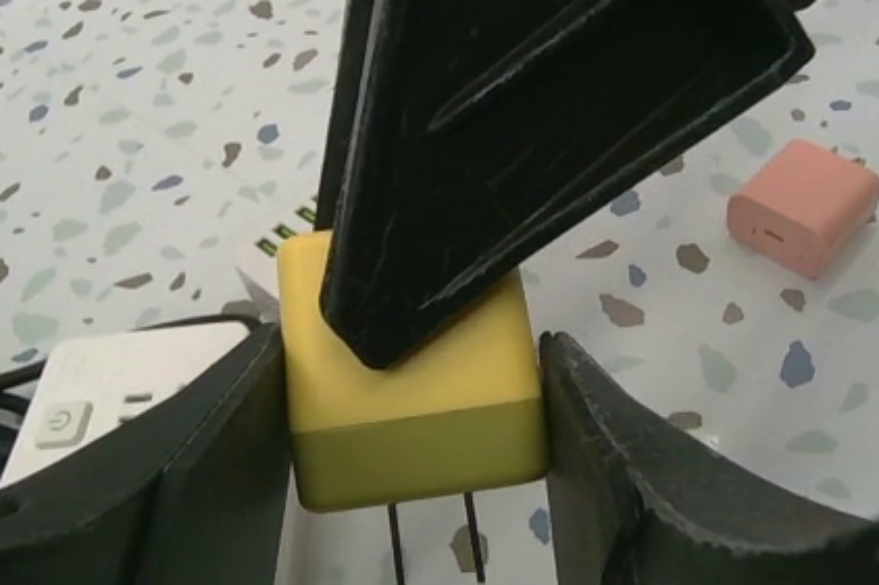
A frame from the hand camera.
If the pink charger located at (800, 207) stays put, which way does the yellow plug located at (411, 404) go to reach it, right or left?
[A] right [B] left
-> A
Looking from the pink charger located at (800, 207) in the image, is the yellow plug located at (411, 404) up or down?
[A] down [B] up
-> A
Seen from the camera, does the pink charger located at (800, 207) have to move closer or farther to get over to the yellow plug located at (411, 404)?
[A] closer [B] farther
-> A
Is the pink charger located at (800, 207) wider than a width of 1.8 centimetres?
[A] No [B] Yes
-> B
